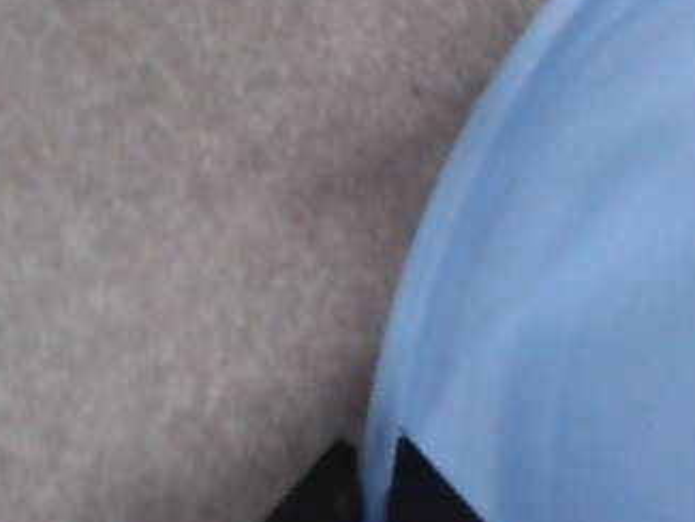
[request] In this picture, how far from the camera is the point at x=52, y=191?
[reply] 15.1 centimetres.
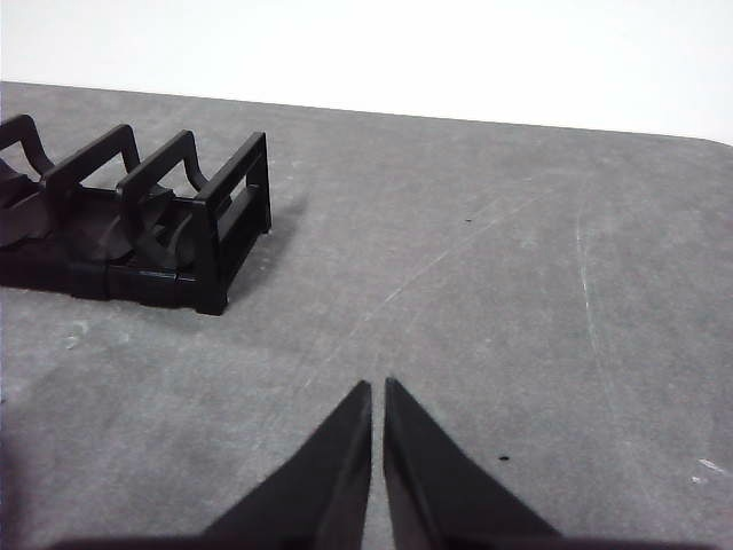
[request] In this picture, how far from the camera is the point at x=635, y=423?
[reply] 27.3 centimetres.
